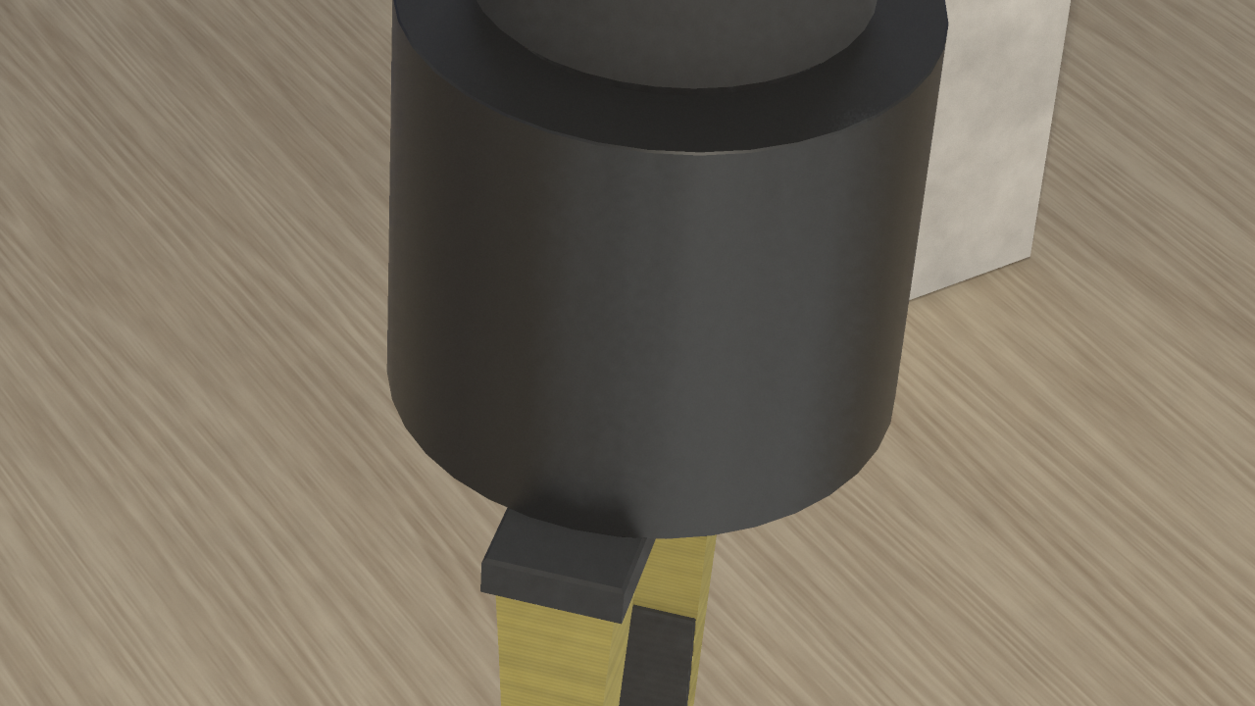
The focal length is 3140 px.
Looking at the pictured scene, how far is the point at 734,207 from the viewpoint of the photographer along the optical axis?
372 millimetres

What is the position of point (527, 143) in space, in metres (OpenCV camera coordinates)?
(-0.012, -0.025, 0.371)

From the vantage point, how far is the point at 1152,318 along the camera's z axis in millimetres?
2254

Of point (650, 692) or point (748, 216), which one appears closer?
point (748, 216)

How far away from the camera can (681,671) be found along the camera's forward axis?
50.1 cm

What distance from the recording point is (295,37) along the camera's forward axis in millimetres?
2496

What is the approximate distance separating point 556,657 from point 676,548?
0.081m

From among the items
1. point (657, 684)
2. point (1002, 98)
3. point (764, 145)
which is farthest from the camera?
point (1002, 98)

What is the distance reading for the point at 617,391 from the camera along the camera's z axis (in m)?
0.389

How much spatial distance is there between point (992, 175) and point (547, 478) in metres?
1.850

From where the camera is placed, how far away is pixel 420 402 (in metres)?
0.411

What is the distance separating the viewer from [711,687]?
192.4 cm

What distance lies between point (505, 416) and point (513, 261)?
0.024m

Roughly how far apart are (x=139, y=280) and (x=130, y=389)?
0.411 ft

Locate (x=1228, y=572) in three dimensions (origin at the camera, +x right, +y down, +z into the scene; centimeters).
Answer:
(38.9, 14.2, 203.6)

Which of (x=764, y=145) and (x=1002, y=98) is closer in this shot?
(x=764, y=145)

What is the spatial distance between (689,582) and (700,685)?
144.4 cm

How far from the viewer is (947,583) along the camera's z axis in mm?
2012

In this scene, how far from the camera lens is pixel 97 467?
2061mm

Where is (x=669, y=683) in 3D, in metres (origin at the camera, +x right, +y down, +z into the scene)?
(0.007, 0.053, 0.503)

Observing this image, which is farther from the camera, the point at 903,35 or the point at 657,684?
the point at 657,684

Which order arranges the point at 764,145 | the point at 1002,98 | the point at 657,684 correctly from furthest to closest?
1. the point at 1002,98
2. the point at 657,684
3. the point at 764,145

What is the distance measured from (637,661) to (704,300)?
0.134 metres
